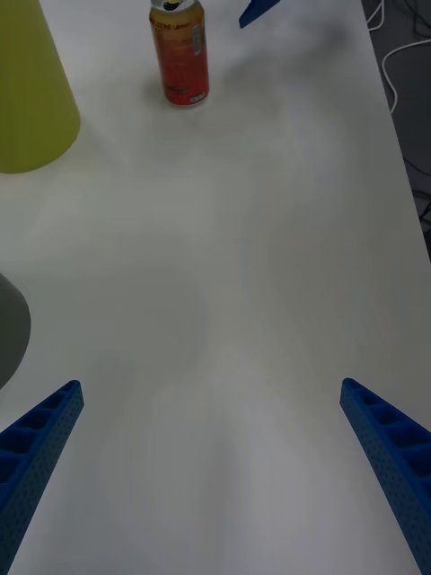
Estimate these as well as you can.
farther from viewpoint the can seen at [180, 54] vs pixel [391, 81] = pixel [391, 81]
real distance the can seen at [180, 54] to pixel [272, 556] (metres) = 0.522
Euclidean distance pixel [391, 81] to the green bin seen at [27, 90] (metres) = 1.796
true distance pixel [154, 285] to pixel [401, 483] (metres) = 0.306
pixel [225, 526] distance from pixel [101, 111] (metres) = 0.523
